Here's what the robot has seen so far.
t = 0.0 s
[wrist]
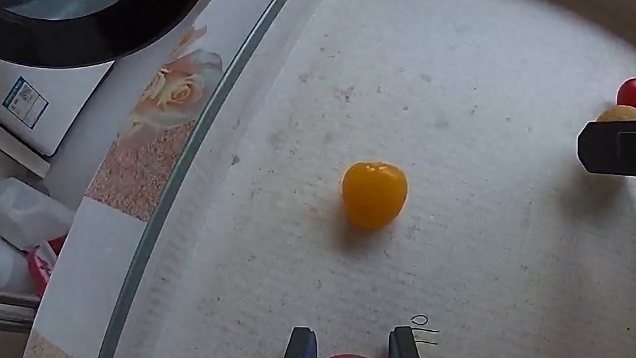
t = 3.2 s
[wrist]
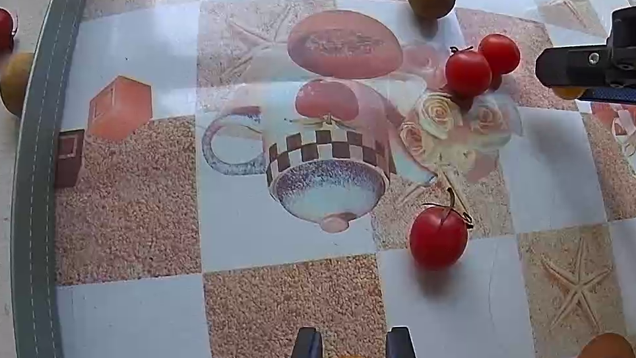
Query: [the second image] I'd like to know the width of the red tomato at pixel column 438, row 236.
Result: 26 mm.
